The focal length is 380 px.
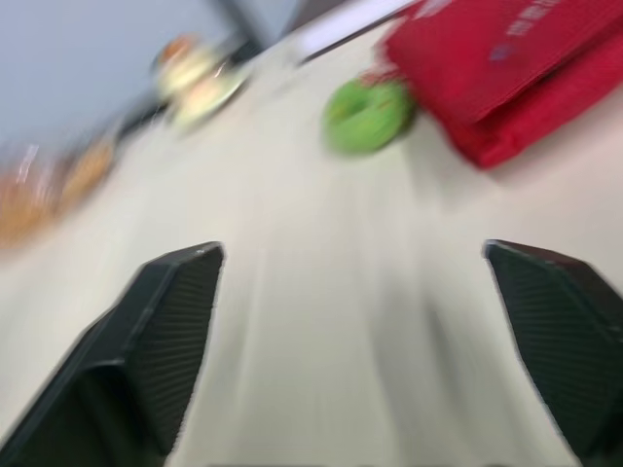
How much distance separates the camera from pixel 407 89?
0.237 m

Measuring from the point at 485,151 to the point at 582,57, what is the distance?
0.053 metres

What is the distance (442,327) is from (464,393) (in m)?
0.027

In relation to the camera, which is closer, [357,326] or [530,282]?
[530,282]

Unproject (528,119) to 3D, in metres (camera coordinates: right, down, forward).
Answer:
(0.091, -0.049, 0.159)

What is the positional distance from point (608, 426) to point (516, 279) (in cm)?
3.4

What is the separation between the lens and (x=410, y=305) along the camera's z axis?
0.519ft

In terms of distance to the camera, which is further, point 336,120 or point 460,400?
point 336,120

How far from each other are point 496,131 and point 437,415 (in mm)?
119

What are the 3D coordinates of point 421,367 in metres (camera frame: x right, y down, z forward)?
(0.040, 0.049, 0.137)

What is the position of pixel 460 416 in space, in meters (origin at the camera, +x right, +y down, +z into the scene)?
(0.047, 0.059, 0.119)

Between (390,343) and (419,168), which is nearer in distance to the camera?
(390,343)

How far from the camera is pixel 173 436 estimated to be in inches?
2.73

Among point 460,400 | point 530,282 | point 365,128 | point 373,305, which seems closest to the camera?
point 530,282

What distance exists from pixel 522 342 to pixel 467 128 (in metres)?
0.118

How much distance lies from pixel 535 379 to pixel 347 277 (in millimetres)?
116

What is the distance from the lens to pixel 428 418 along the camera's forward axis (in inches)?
4.87

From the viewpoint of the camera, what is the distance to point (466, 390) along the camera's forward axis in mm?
123

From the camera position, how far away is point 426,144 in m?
0.227

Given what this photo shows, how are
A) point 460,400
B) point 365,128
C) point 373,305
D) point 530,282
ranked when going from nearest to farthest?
point 530,282 < point 460,400 < point 373,305 < point 365,128

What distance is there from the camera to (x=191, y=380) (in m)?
0.077

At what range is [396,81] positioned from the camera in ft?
0.774

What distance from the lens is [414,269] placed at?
0.563ft
